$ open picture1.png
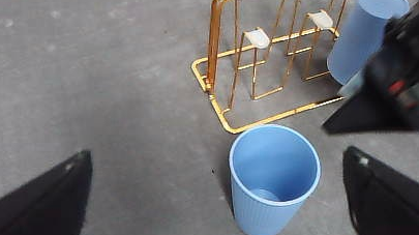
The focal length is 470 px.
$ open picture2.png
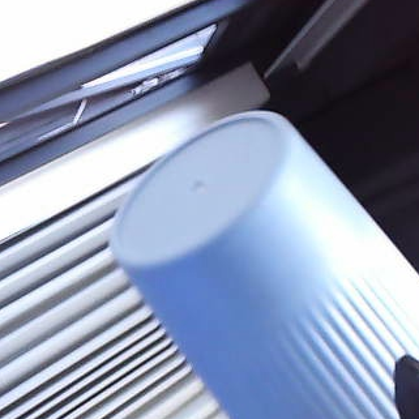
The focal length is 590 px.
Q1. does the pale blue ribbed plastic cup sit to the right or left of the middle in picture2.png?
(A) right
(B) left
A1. (A)

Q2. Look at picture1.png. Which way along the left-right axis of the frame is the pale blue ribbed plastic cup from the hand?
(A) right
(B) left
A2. (A)

